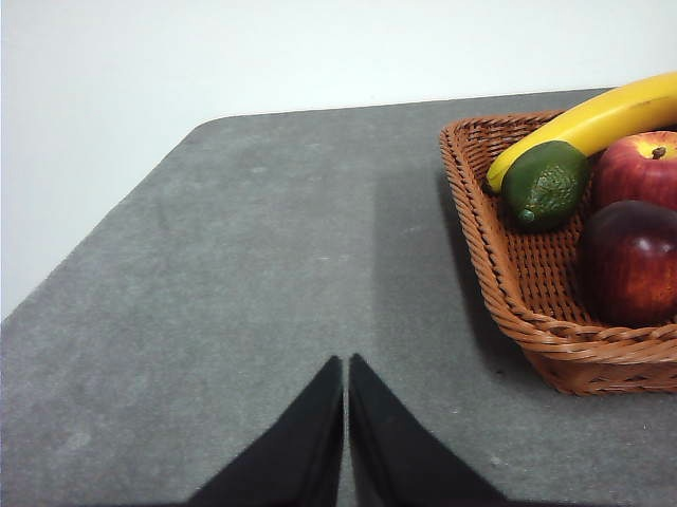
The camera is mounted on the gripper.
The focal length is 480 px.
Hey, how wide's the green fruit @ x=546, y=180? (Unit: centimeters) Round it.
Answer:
6cm
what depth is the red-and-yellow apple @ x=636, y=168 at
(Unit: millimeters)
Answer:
Close to 301mm.
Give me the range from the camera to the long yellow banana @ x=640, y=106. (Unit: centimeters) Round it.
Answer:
It's 37cm away.
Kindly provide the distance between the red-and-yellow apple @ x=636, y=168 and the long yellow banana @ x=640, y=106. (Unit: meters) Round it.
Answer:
They're about 0.10m apart.
